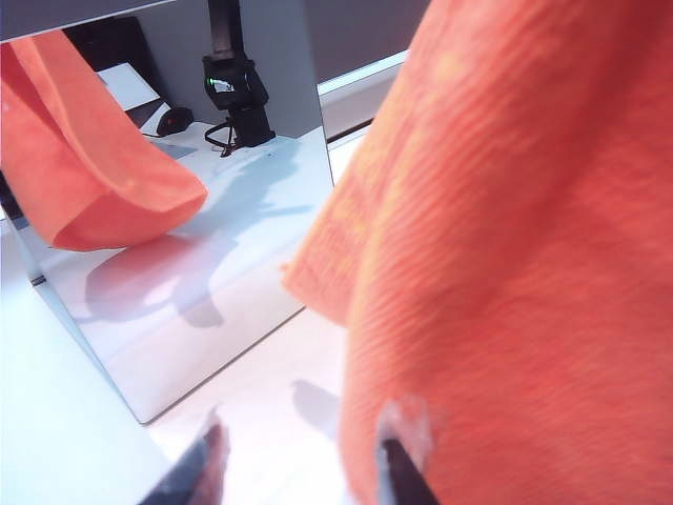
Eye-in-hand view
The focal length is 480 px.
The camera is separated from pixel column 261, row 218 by 32 cm.
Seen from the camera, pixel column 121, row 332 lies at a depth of 28 cm.
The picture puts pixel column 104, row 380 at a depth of 35 cm.
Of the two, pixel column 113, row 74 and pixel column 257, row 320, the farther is pixel column 257, row 320.
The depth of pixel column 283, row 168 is 32 cm.
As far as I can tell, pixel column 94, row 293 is 26 cm from the camera.
